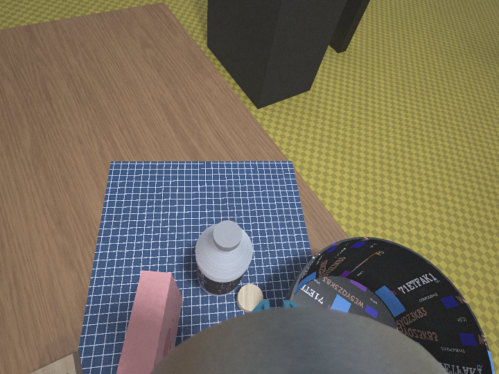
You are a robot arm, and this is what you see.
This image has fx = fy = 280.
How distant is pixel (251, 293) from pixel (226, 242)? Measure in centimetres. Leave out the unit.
16.9
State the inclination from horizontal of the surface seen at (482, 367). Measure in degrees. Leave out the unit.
88
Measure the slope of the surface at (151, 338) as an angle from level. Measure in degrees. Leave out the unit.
0
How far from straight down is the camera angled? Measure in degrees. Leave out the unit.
31
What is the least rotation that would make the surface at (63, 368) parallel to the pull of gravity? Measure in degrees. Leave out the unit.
90
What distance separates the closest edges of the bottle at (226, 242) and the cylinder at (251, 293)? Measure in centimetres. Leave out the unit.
0.7
